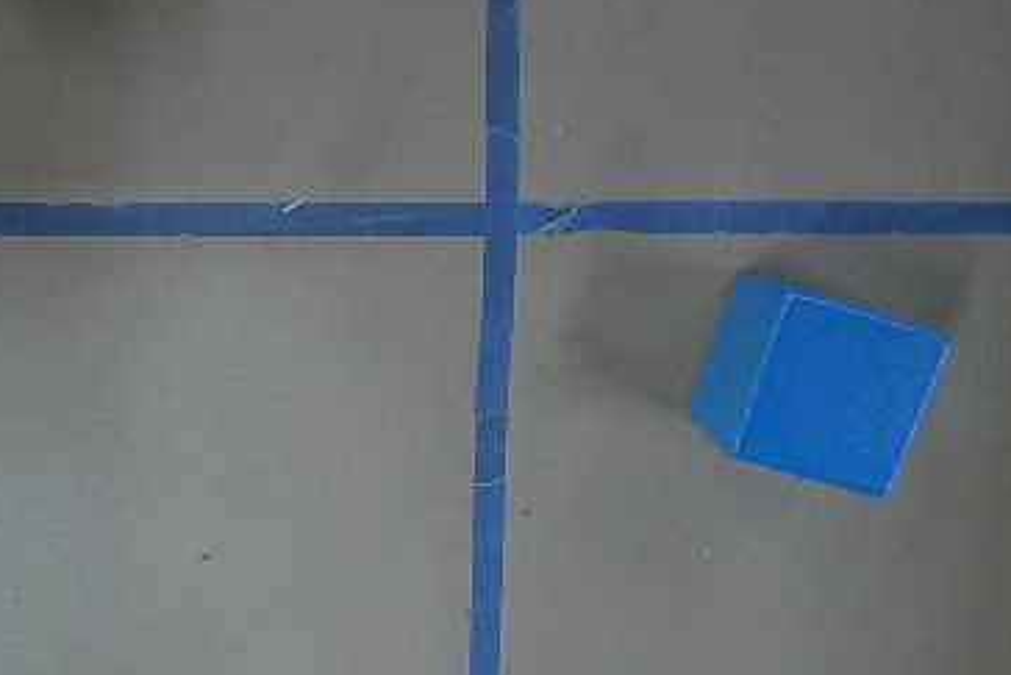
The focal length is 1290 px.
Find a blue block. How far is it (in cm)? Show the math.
Pixel: (815, 390)
Opposite edges: (710, 353), (922, 421)
Span in the image = √((922 − 710)² + (421 − 353)²) = 223 px
Real span ≈ 6.3 cm
Distance from the camera = focal length × real span ÷ span in the image = 1290 × 6.3 ÷ 223 = 36.4 cm
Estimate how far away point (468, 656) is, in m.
0.434
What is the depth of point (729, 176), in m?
0.392
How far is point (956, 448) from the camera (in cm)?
41.4
